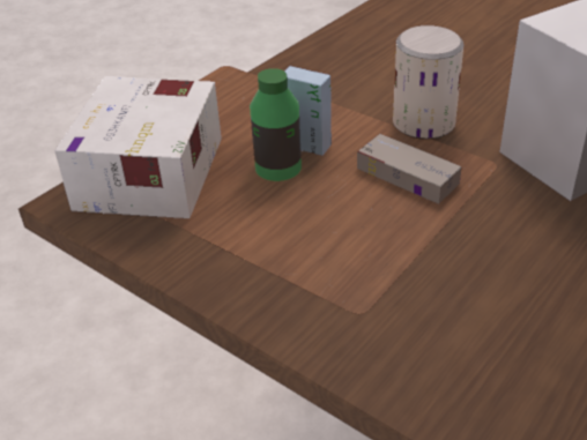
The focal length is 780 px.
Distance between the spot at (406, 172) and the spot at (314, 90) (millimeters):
130
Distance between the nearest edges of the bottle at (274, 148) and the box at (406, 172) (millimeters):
61
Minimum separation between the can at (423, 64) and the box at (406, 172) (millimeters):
41
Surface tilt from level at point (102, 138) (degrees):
0
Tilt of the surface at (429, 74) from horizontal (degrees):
90
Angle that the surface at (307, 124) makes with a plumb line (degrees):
0
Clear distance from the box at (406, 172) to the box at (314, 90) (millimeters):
45
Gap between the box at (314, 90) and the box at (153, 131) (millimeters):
73
